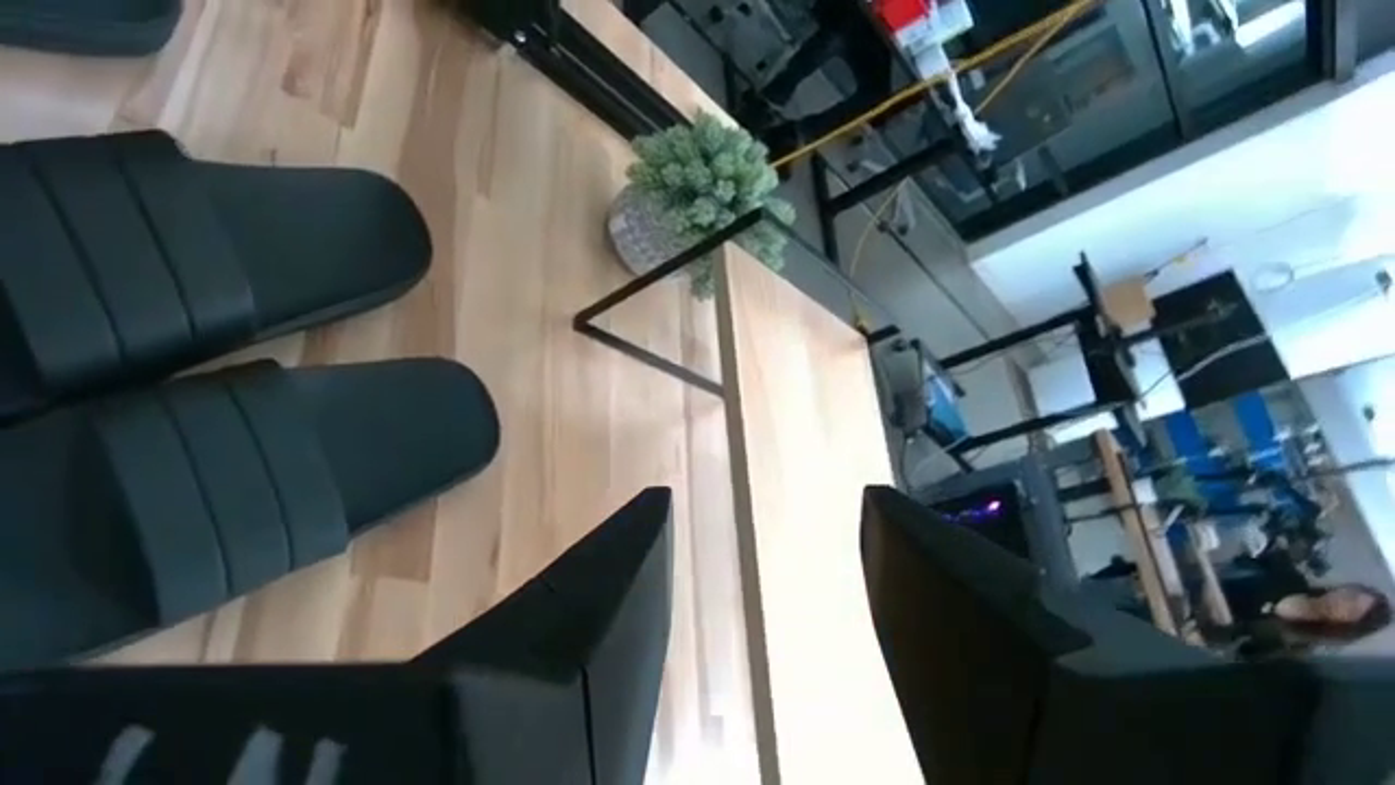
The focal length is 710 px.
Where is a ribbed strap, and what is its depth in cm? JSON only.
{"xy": [214, 465], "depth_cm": 27.3}
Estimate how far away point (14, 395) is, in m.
0.254
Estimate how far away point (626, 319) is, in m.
0.598
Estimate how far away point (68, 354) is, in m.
0.254
